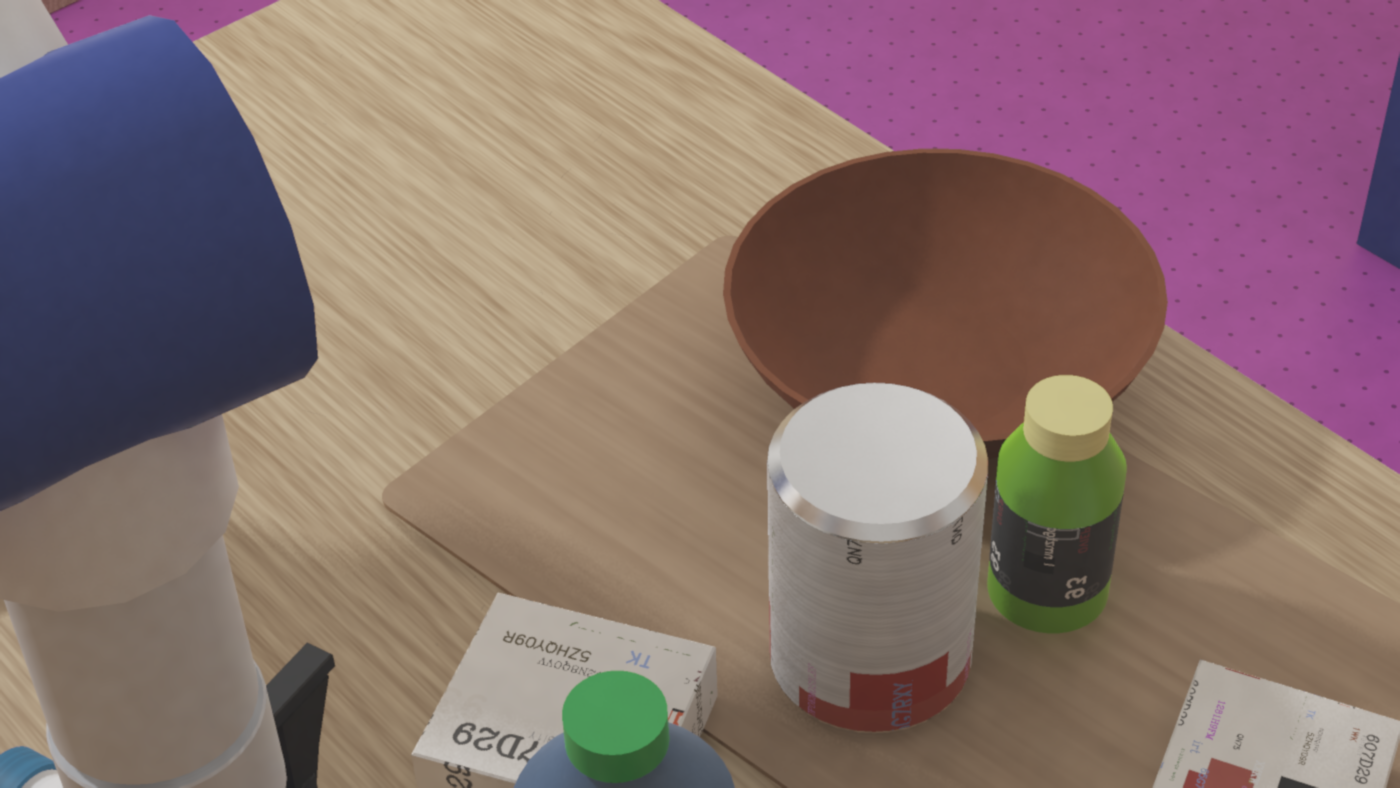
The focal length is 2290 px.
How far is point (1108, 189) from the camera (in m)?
2.50
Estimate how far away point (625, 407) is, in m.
0.94
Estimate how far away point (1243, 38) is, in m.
2.70
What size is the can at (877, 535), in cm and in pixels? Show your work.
Physical span ≈ 12.6 cm
Edges: (877, 383), (877, 732)
Span in the image = 732 - 383 = 349 px
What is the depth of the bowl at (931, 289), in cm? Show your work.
Physical span ≈ 17.6 cm
Edges: (736, 240), (1155, 347)
Span in the image = √((1155 - 736)² + (347 - 240)²) = 432 px
Depth = focal length × physical span / span in the image = 2290 × 17.6 / 432 = 93.3 cm
